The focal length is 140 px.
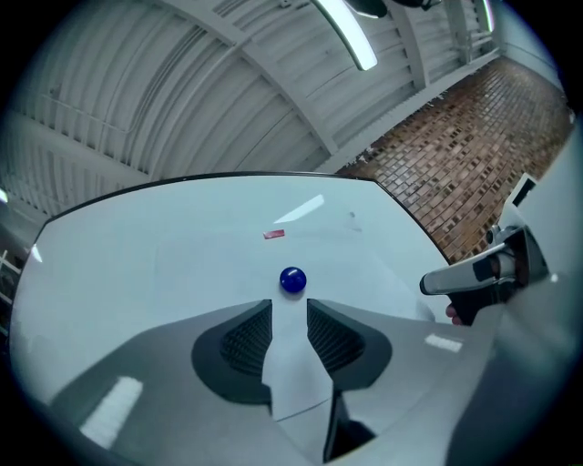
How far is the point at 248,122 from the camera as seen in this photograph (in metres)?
1.012

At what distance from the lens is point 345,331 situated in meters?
0.061

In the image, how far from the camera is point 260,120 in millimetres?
1030

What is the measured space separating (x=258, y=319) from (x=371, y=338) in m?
0.070

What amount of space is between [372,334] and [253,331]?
0.072 metres

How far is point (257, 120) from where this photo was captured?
1.023 metres

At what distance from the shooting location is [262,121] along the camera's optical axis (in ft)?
3.415

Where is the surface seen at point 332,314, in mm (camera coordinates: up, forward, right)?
(-50, 75, 25)

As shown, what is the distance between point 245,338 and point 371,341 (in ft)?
0.229

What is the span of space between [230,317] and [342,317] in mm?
66

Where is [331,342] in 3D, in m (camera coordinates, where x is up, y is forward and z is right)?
(-0.071, 0.074, 0.025)

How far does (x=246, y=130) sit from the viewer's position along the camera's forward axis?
106.5 cm

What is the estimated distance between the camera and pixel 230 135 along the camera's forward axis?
3.446 feet

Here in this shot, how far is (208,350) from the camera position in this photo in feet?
0.139
